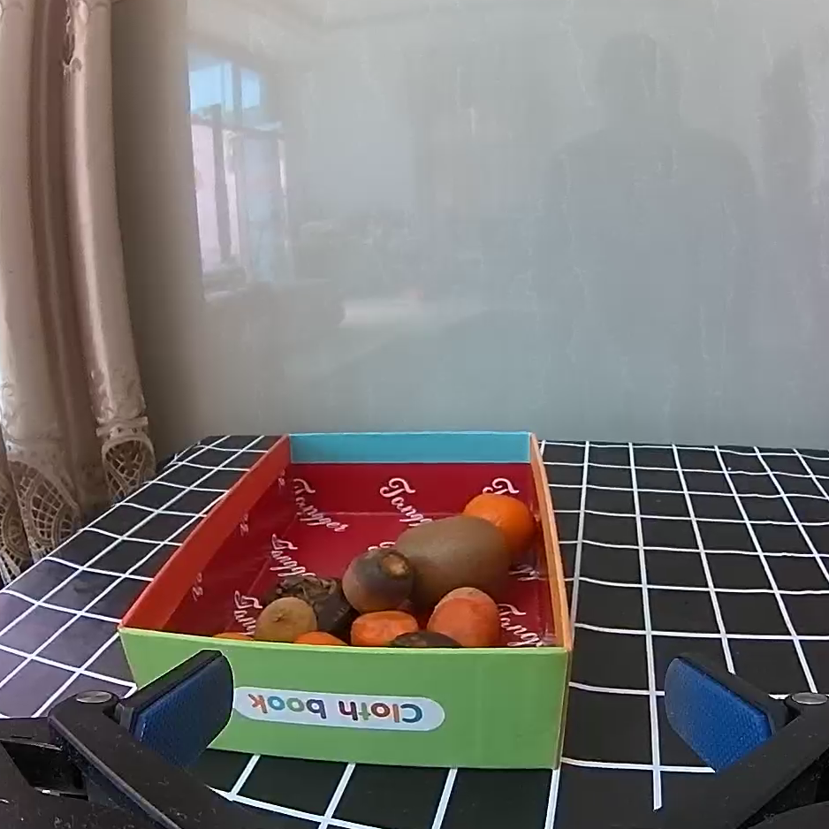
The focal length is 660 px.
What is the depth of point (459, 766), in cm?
23.5
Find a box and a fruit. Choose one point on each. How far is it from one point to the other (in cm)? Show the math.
Box: at (316, 499), depth ≈ 45.1 cm
Fruit: at (380, 575), depth ≈ 29.6 cm
Gap in the image plane ≈ 7.0 cm
Depth gap = 45.1 - 29.6 = 15.5 cm
Distance = √(gap in the image plane² + depth gap²) = √(7.0² + 15.5²) = 17.0 cm
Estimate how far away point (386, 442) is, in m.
0.44
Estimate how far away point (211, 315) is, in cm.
65.3
